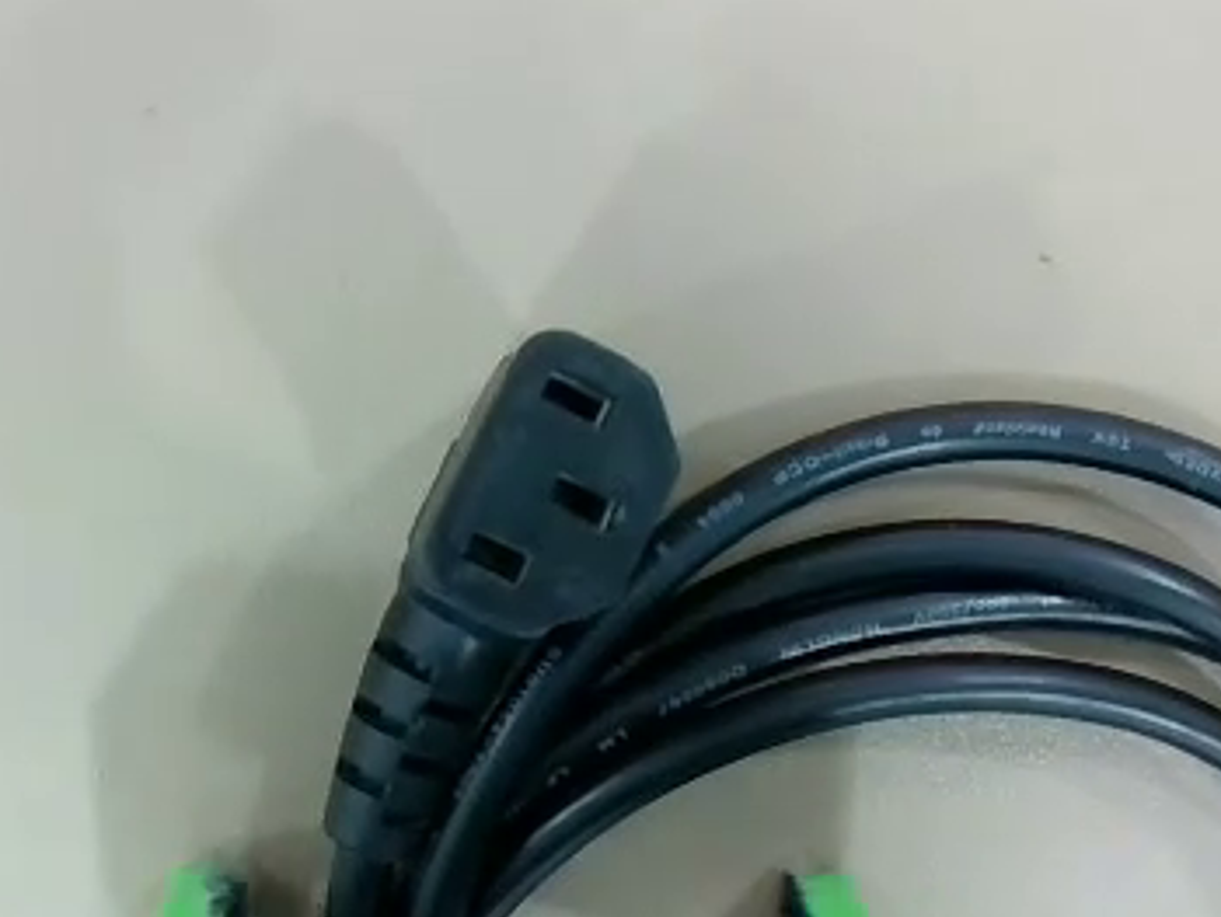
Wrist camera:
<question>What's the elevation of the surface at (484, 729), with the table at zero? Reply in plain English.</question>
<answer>Its height is 1.7 centimetres.</answer>
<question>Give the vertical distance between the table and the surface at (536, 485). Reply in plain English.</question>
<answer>Its height is 3.9 centimetres.</answer>
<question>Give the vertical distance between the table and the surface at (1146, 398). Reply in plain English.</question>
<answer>It's 0.0 centimetres up.</answer>
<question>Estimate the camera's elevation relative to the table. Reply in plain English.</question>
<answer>The camera is at 13.3 centimetres.</answer>
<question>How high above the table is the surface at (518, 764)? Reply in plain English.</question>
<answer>It's 1.7 centimetres up.</answer>
